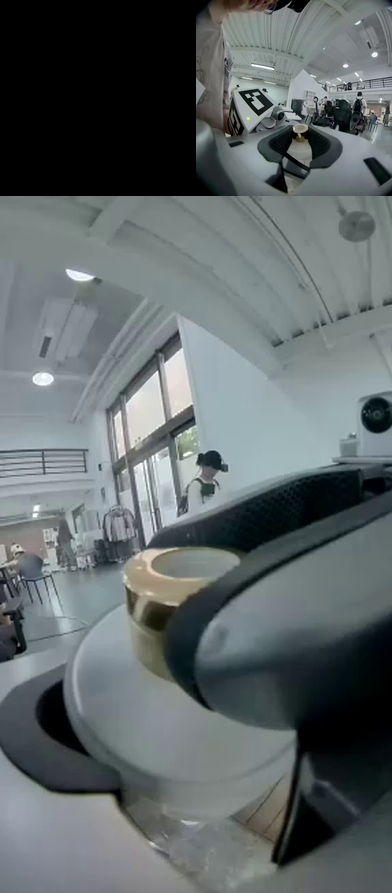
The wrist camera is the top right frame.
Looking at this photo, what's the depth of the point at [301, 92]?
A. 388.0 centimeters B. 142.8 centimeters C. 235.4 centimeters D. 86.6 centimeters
A
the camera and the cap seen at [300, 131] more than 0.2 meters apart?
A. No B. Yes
A
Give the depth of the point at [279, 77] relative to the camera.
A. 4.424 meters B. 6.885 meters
A
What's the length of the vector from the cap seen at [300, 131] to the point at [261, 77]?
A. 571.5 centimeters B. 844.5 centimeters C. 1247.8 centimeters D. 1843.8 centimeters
A
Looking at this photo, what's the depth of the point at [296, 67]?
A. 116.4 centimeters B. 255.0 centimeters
B
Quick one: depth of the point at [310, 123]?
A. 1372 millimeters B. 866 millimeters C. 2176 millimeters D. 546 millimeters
C
